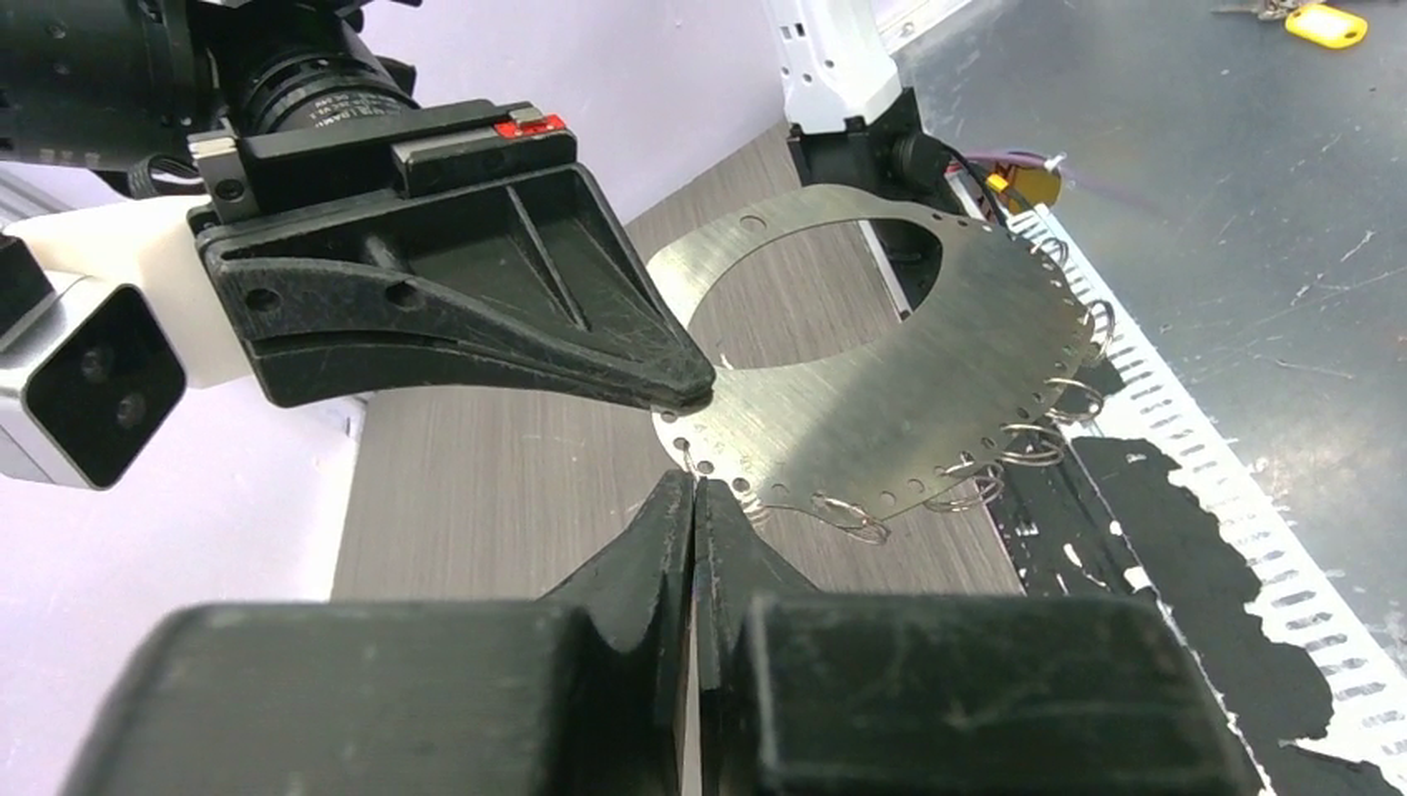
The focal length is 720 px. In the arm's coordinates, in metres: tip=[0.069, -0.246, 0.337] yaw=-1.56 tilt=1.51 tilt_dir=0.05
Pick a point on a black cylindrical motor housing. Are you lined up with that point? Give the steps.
Black cylindrical motor housing: at (105, 75)
Where the gripper would land, going straight down: (1048, 738)
Gap right in the image ≈ -0.115 m
Gap up in the image ≈ 0.110 m
Image right, in the arm's axes = (cos(yaw), sin(yaw)) = (cos(-1.56), sin(-1.56)) = (0.011, -1.000)
Image up, in the arm's axes = (-sin(yaw), cos(yaw)) = (1.000, 0.011)
Move = gap right · image right + gap up · image up = -0.115 · (0.011, -1.000) + 0.110 · (1.000, 0.011) = (0.109, 0.116) m
Target = tip + move = (0.069, -0.246) + (0.109, 0.116) = (0.178, -0.130) m
Length of the move = √(0.109² + 0.116²) = 0.159 m
Lined up (within 0.02 m)? 0.159 ≥ 0.02, so no
